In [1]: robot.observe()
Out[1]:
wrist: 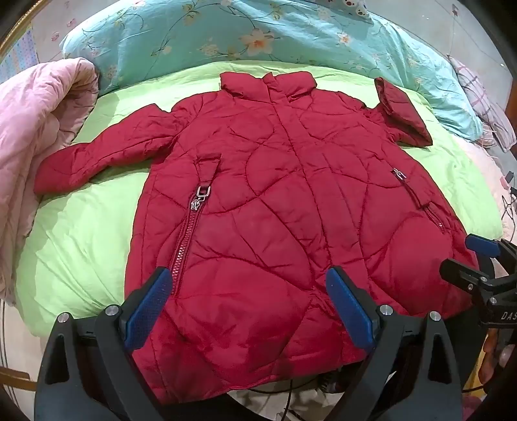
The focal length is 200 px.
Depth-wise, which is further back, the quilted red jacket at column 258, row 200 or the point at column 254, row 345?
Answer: The quilted red jacket at column 258, row 200
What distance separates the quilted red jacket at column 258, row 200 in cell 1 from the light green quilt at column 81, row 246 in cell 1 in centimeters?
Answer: 29 centimetres
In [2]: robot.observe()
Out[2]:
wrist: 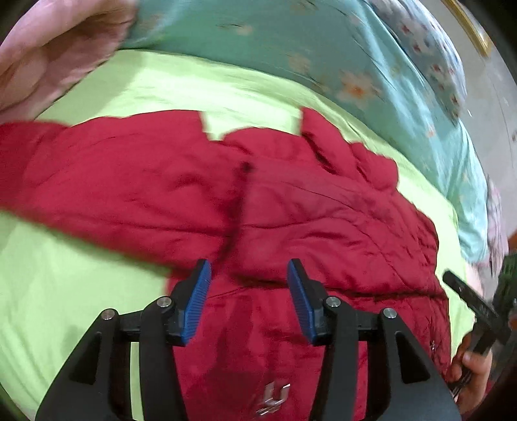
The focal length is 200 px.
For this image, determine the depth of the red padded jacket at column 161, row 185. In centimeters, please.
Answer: 14 centimetres
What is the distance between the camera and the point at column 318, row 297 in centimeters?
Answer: 8 centimetres
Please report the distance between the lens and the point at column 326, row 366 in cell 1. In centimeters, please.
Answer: 16 centimetres
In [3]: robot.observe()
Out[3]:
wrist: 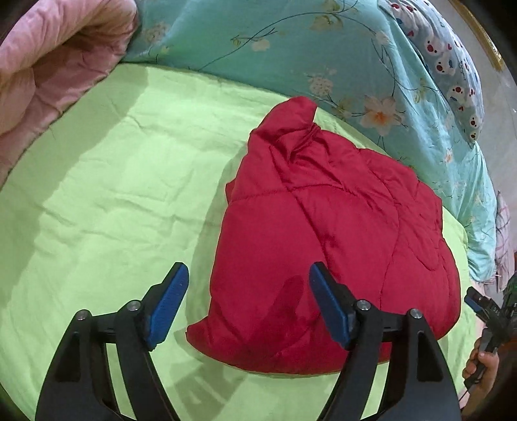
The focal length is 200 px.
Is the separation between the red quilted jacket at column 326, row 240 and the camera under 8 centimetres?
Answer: Nope
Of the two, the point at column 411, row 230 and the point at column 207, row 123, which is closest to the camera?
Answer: The point at column 411, row 230
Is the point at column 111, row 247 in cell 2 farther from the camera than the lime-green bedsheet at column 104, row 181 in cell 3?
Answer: Nope
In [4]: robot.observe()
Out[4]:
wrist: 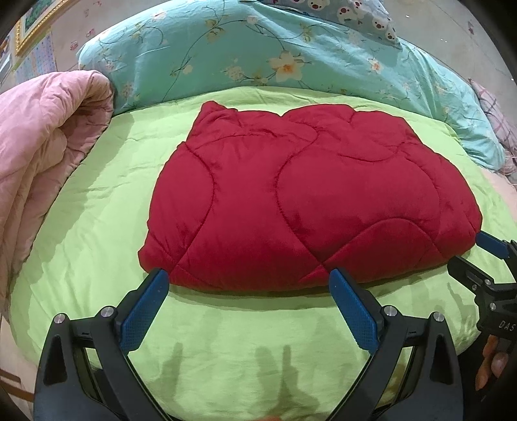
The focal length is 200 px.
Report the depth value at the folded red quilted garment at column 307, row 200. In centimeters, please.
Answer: 16 centimetres
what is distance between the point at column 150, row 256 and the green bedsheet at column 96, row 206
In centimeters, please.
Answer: 23 centimetres
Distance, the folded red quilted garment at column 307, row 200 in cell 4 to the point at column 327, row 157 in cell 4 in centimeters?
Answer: 6 centimetres
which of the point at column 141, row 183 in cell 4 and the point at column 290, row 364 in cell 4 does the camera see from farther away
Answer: The point at column 141, row 183 in cell 4
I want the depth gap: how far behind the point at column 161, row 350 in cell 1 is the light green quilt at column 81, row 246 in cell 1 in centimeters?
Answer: 9 centimetres
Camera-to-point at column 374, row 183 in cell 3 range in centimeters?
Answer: 20 centimetres
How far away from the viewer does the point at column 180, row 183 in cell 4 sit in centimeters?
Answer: 20 centimetres
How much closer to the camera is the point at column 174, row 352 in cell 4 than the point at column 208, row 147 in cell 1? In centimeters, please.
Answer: 14 centimetres
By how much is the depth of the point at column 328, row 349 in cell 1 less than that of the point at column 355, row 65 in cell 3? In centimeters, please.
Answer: 9 centimetres
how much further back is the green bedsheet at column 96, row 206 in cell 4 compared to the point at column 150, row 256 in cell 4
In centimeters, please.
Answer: 12 centimetres
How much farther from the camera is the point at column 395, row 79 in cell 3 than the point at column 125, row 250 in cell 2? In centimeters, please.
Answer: 11 centimetres
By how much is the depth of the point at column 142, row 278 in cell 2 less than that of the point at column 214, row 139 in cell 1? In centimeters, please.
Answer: 16 centimetres
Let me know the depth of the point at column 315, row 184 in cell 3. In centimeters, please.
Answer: 17 centimetres
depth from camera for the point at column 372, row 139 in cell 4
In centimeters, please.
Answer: 22 centimetres
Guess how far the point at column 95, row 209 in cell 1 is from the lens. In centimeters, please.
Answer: 28 centimetres
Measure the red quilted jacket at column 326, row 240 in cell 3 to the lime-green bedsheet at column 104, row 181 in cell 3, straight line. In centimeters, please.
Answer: 24 centimetres
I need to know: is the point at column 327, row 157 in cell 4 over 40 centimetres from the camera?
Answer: Nope
